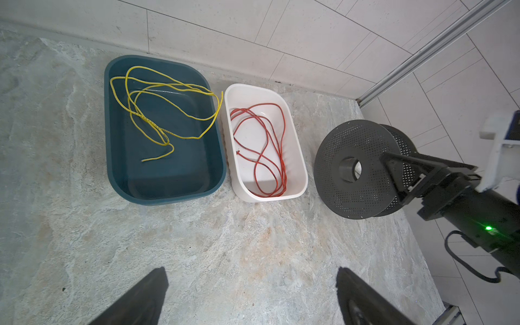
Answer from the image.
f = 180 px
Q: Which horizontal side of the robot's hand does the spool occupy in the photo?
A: right
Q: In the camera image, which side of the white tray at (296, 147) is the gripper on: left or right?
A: left
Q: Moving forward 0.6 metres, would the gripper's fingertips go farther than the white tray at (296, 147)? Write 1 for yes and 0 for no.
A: 1
